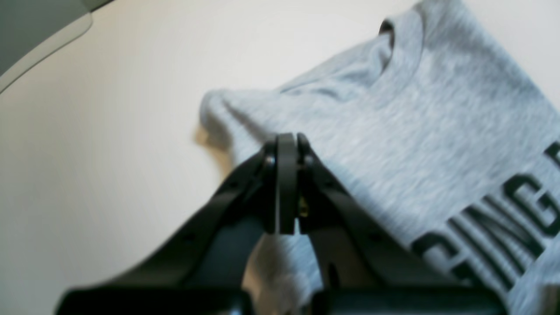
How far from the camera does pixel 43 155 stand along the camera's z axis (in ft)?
0.858

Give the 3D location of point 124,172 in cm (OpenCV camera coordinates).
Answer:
(-15.1, 1.2, 22.3)

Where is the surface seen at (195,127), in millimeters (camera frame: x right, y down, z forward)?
(-85, -31, 226)

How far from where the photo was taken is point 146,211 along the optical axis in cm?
19.7

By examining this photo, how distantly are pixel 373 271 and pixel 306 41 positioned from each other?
0.784ft

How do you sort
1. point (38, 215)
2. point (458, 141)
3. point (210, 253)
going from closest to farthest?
point (210, 253) → point (458, 141) → point (38, 215)

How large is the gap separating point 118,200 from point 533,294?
291mm

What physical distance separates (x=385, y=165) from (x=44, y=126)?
15.09 inches

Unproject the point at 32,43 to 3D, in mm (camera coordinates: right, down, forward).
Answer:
(-376, -174, 345)

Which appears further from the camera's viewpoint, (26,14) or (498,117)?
(26,14)

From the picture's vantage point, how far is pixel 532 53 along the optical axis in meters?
0.176

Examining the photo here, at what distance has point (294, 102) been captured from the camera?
7.77 inches

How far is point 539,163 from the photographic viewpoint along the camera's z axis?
0.459 feet

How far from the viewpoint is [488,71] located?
6.90 inches

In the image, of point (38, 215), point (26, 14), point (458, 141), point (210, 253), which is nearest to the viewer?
point (210, 253)

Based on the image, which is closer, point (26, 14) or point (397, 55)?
point (397, 55)

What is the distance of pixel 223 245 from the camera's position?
6.9cm

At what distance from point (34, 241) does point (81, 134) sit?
0.115 meters

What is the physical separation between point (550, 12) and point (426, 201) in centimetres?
20.1

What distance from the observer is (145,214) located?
19.6 centimetres

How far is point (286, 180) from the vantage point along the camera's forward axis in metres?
0.095

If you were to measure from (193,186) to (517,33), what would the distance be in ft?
0.958
